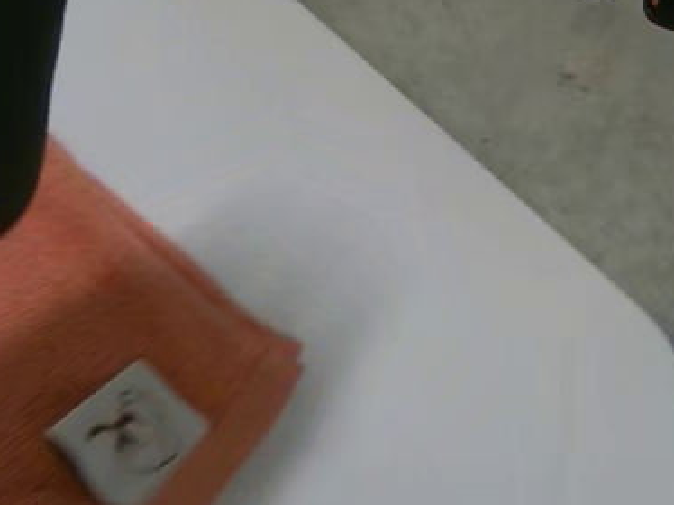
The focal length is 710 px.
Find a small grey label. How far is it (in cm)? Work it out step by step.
Position in the image: (134, 431)
Edge pixels: (84, 479), (172, 391)
Apparent size = √((172 − 84)² + (479 − 391)²) = 124 px
Physical size ≈ 4.3 cm
Distance = focal length × physical size ÷ apparent size = 710 × 4.3 ÷ 124 = 24.6 cm
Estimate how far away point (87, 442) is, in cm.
21.9
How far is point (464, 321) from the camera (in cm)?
42.1
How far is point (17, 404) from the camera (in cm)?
21.5
